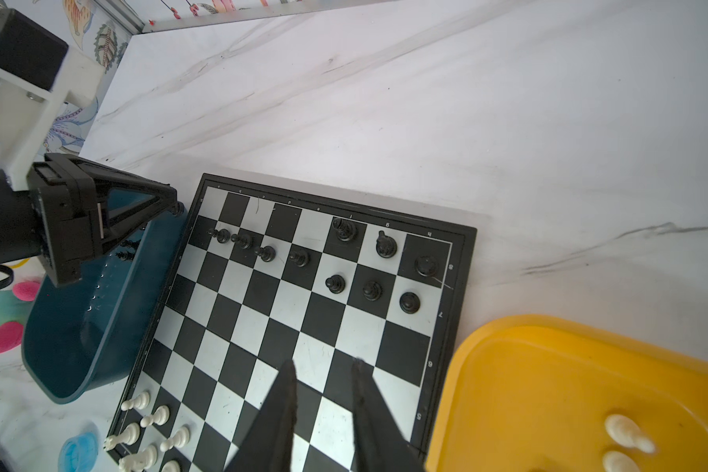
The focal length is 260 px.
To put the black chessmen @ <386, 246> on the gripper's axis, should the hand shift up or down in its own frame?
down
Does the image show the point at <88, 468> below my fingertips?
yes
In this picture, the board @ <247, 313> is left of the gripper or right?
left
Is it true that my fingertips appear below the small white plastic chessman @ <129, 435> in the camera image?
no
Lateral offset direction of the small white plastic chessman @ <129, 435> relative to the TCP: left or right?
left
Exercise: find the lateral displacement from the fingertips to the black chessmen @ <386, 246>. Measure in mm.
right 56 millimeters
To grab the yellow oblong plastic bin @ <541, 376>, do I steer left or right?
right
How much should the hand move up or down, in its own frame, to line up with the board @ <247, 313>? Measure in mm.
down 111 millimeters
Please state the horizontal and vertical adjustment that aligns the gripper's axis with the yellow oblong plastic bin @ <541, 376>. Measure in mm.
right 158 millimeters and down 86 millimeters
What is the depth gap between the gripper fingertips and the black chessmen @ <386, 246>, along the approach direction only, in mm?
121 millimeters
